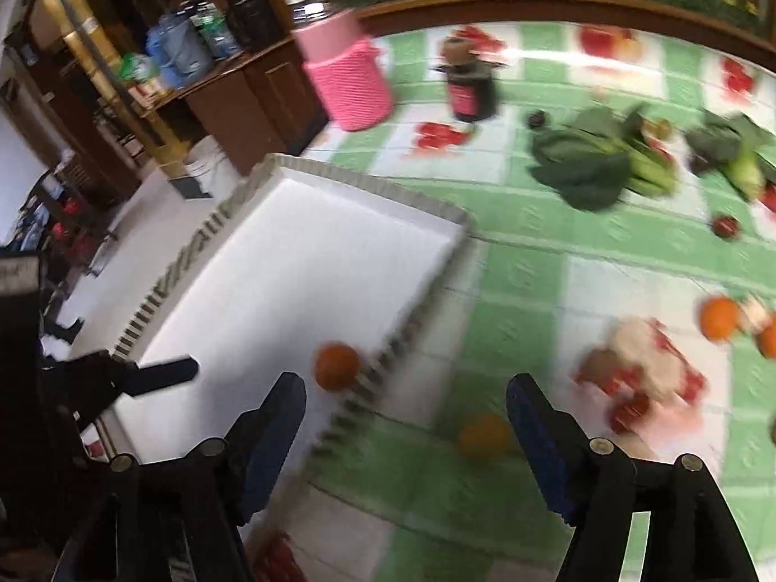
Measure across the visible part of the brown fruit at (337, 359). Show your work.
Actual size ≈ 3.0 cm
Opposite edges: (337, 342), (337, 390)
Size in pixels = 390 - 342 = 48 px
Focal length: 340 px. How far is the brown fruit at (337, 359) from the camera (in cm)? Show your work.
Distance from the camera = focal length × actual size / size in pixels = 340 × 3.0 / 48 = 21.2 cm
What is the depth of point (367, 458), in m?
0.192
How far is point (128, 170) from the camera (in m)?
2.613
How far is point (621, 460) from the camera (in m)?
0.063
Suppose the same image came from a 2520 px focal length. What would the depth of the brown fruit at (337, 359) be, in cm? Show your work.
Distance from the camera = focal length × actual size / size in pixels = 2520 × 3.0 / 48 = 157.5 cm
